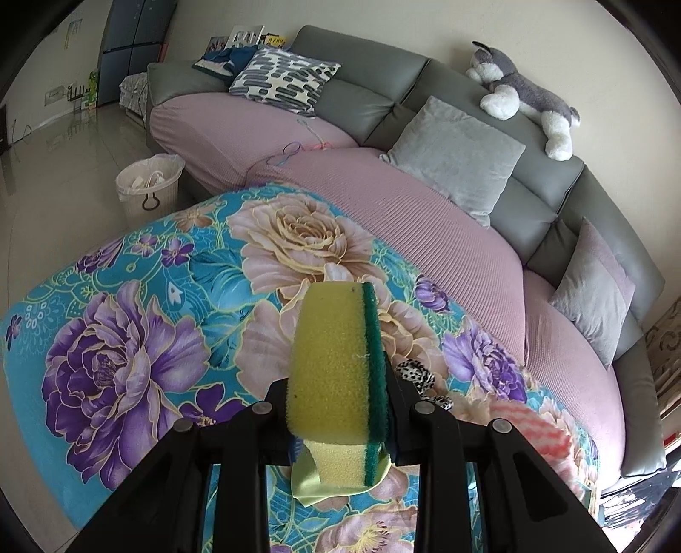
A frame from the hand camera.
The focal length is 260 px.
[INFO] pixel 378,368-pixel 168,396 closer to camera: Pixel 378,368.
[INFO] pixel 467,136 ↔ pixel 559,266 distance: 0.564 m.
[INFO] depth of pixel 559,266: 0.698 m.
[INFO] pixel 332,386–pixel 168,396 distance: 0.200 m.
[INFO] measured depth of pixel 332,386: 0.075 m.
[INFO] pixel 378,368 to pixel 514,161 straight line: 0.954 m.
